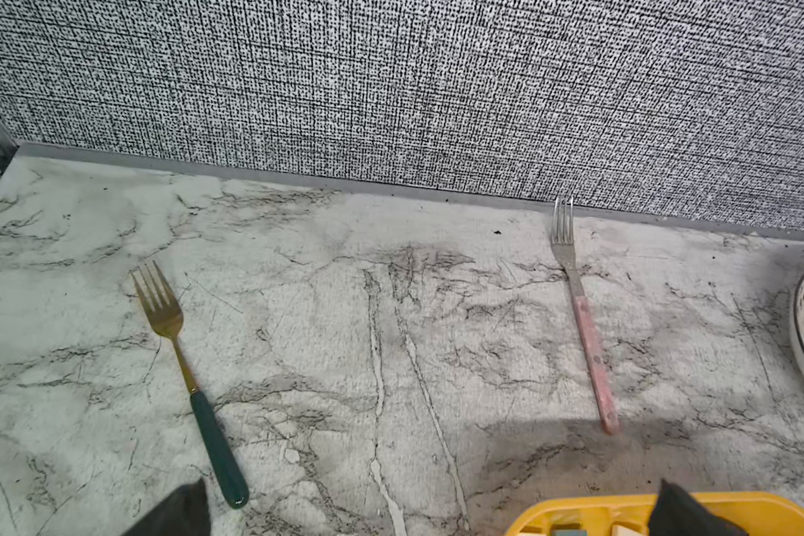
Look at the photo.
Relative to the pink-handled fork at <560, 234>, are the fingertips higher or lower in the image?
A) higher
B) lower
B
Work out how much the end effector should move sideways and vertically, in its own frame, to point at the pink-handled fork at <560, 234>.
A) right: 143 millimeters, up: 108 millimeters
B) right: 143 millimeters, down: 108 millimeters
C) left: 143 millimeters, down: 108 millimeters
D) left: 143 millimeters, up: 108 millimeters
B
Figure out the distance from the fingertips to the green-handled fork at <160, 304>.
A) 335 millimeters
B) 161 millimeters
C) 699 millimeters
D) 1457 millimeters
A
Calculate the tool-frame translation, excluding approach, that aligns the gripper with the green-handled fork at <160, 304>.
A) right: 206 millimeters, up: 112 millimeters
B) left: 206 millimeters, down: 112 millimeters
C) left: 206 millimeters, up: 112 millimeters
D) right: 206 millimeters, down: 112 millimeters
B
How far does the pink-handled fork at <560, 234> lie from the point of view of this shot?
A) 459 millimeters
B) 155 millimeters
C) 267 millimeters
A
